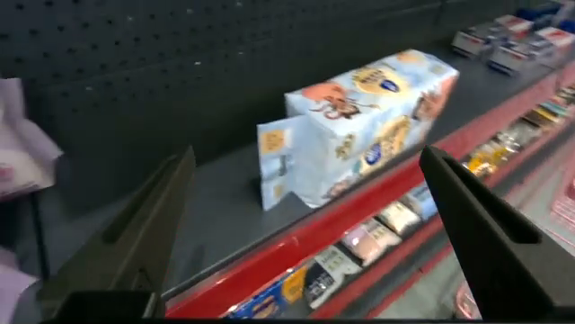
(1) Find the depth of the spot at pixel (158, 246). Reply in plain English.
Solution: Depth: 0.087 m.
(2) Depth of the spot at pixel (214, 171) from the viewer? Reply in plain English.
Solution: It's roughly 0.350 m from the lens.
(3) Give the 3D distance separating the spot at pixel (466, 308) and the spot at pixel (158, 246). Reply in plain English.
Solution: Approximately 1.330 m.
(4) Compute the norm of the vector from the spot at pixel (87, 135) to the spot at pixel (214, 171). Reply in plain English.
Solution: 0.187 m
